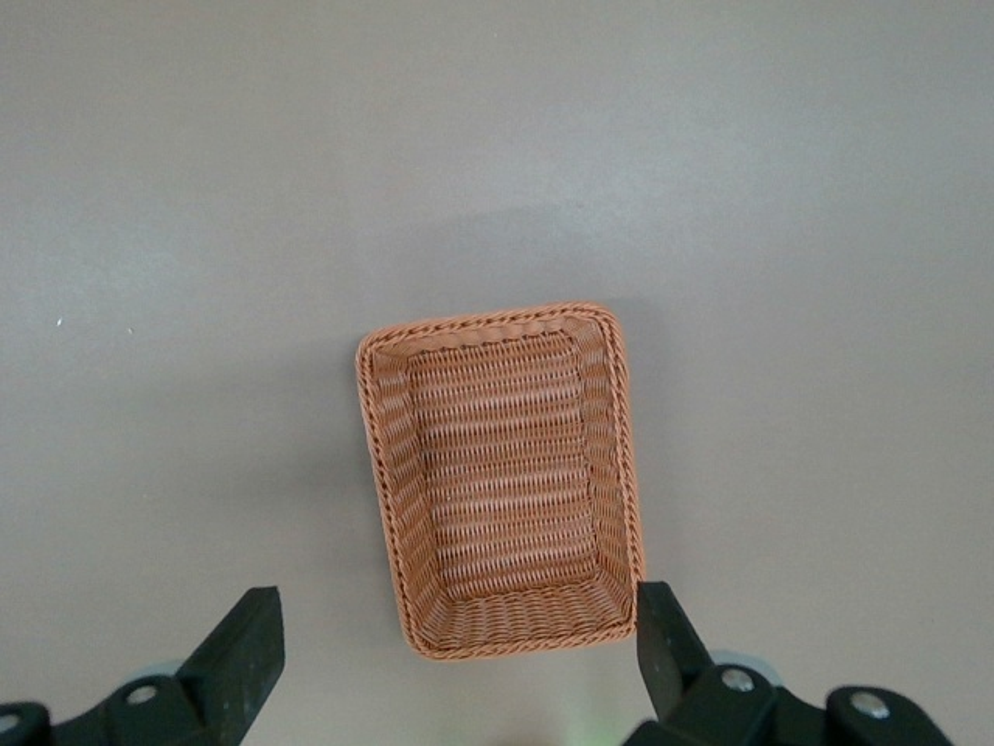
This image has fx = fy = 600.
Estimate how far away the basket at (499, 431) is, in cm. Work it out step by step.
Real span ≈ 33.8 cm
Edge pixels: (484, 315), (528, 651)
Apparent span = √((528 − 484)² + (651 − 315)²) = 339 px
Distance = focal length × real span ÷ apparent span = 600 × 33.8 ÷ 339 = 59.8 cm
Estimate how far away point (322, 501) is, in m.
0.637
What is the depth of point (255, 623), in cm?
13.1
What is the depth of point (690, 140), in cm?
56.3
